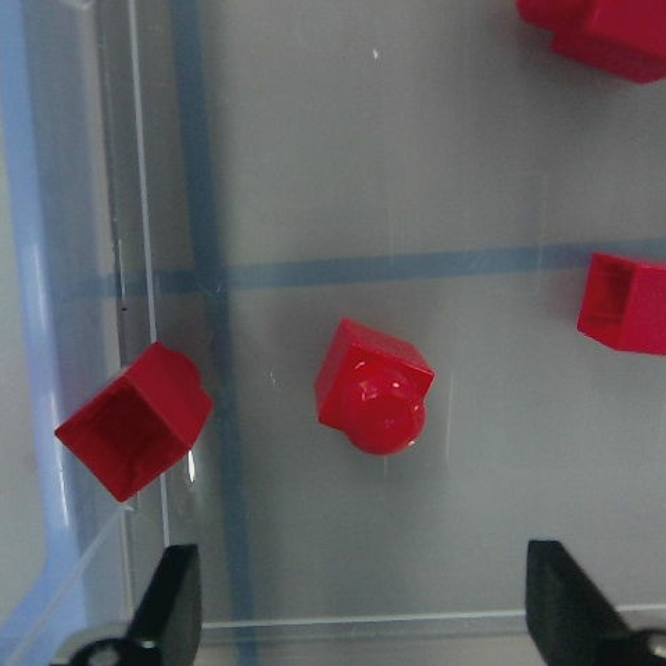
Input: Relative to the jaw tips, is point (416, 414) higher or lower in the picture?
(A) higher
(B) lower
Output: A
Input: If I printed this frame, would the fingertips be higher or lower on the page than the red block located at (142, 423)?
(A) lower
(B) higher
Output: A
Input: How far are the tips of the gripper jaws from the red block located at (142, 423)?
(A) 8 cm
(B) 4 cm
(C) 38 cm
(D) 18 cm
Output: A
